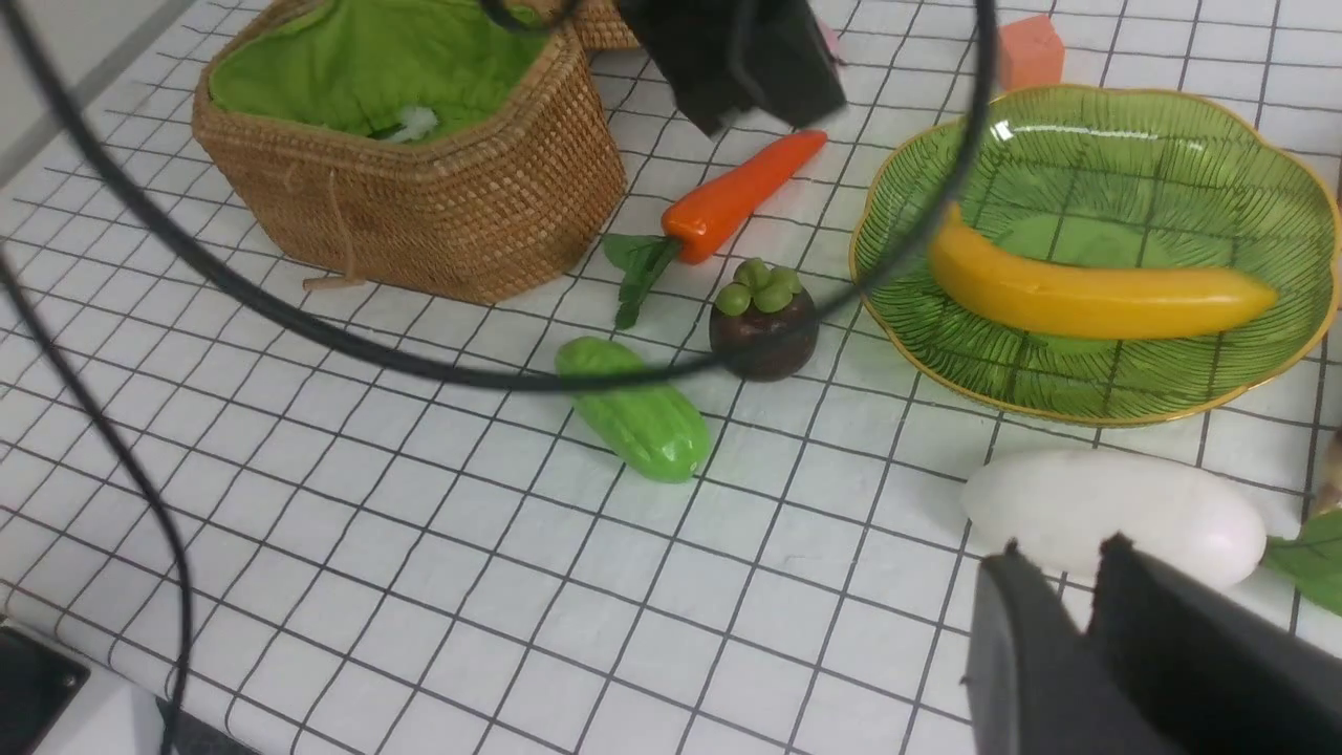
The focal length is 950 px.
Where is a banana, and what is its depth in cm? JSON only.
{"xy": [1055, 300], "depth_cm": 50.0}
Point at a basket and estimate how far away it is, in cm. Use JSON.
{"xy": [458, 216], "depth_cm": 57.4}
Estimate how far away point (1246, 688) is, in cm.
8.2
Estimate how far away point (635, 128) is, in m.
0.722
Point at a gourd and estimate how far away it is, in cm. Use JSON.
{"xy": [645, 421], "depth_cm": 51.0}
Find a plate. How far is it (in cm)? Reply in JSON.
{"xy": [1125, 179], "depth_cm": 58.3}
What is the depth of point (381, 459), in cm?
58.7
